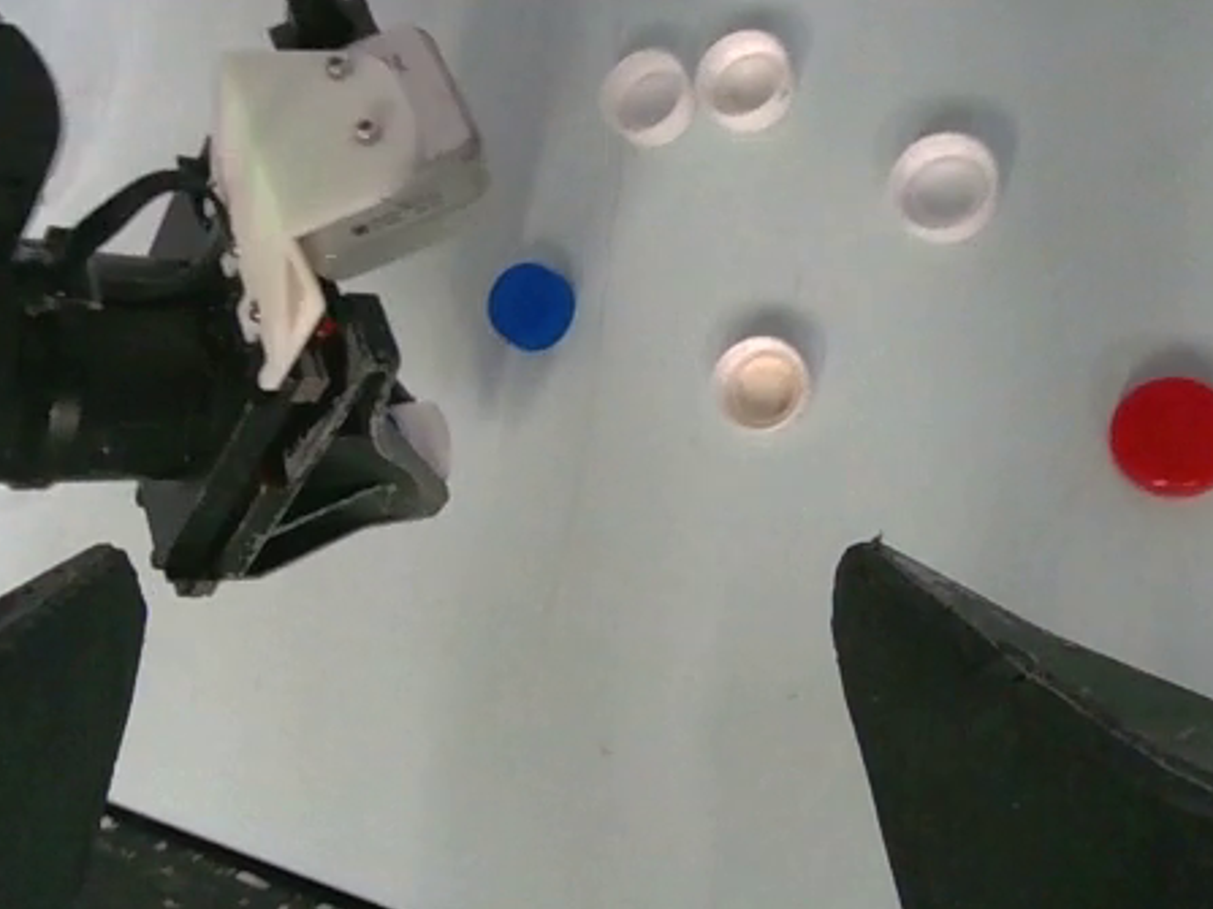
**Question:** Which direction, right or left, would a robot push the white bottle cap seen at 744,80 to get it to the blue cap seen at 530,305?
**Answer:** Left.

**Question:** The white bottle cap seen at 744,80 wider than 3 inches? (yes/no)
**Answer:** No.

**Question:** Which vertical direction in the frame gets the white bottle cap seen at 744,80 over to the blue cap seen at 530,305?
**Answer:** Down.

